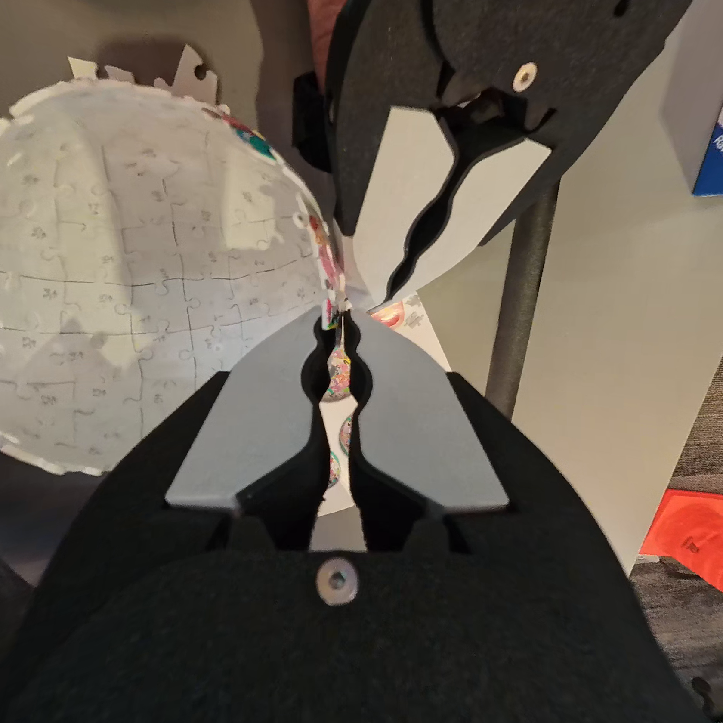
Find the distance between the half-built puzzle ball @ (129, 263) and point (205, 478). Use mm.
Answer: The half-built puzzle ball @ (129, 263) and point (205, 478) sit about 135 millimetres from each other.
From this vantage point, how far off is the half-built puzzle ball @ (129, 263)? Use mm.
Answer: The half-built puzzle ball @ (129, 263) appears at a camera distance of 152 millimetres.
Between point (205, 478) and point (637, 518), how much farther out is the latter? Use mm.
Answer: Behind point (205, 478), at a greater camera distance, sits point (637, 518), by 266 millimetres.
how much further back is point (444, 304) compared to point (318, 323)
Use mm.
Answer: The extra depth of point (444, 304) over point (318, 323) is 105 millimetres.
Work out how far point (59, 570) is from the camera's viewpoint. Use mm.
Answer: From the lens, point (59, 570) is about 53 millimetres away.
Give the 3D distance separating point (45, 511) and point (444, 304). Use mm.
Answer: The estimated distance from point (444, 304) to point (45, 511) is 300 millimetres.
What's the distance to point (340, 23) from the camera position? Use mm.
Answer: From the lens, point (340, 23) is about 76 millimetres away.
Measure how far point (318, 323) and point (637, 518) are from each other. Use mm.
Answer: The actual distance between point (318, 323) and point (637, 518) is close to 369 millimetres.
